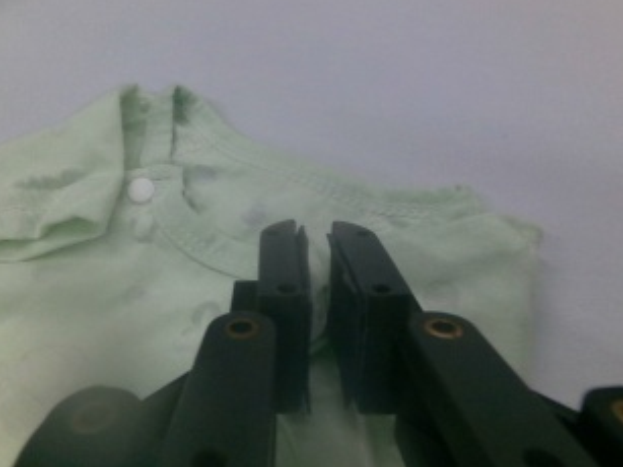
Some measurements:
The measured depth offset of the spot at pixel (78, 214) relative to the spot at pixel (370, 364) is 0.051 metres.
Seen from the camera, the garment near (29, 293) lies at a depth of 0.107 metres.
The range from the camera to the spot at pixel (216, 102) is 0.174 metres.
